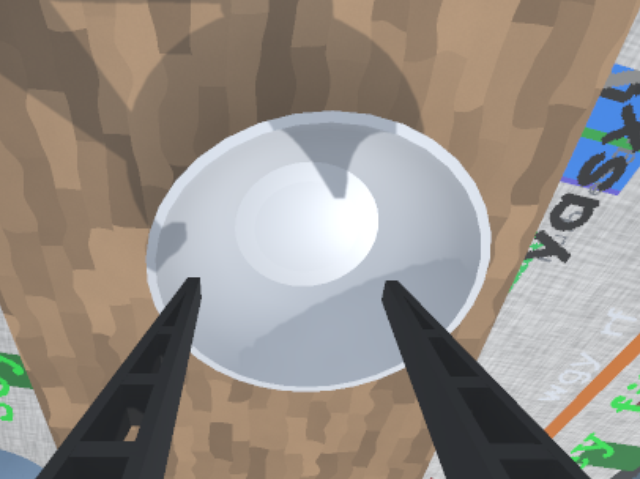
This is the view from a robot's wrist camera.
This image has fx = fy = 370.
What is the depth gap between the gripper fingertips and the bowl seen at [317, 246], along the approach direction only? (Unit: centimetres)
3.7cm or so.
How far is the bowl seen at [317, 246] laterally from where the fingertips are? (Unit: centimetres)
My estimate is 1.3cm to the right.
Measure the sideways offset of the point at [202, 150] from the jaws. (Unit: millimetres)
Should be 33mm to the left.
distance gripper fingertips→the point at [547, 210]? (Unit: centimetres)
The fingertips are 11.8cm from the point at [547, 210].
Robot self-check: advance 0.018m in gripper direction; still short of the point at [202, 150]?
Yes
